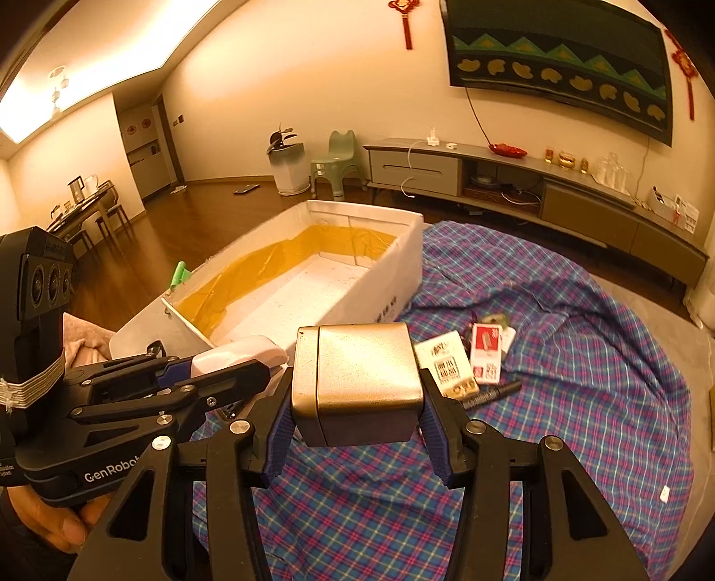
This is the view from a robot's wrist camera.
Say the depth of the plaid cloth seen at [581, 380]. The camera is 25.6 centimetres from the plaid cloth seen at [581, 380].
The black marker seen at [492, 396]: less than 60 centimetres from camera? Yes
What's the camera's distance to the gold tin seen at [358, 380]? Estimated at 10.4 centimetres.
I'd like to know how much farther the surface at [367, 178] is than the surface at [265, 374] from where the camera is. Close to 197.8 centimetres.
